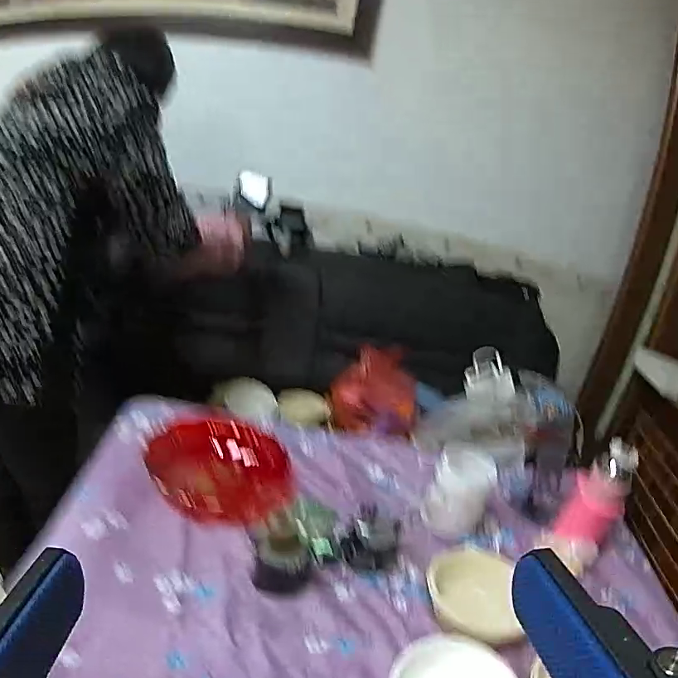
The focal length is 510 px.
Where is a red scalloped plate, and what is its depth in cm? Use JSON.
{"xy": [216, 467], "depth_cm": 72.0}
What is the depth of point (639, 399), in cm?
138.7
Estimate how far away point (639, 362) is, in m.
1.312
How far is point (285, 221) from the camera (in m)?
1.576
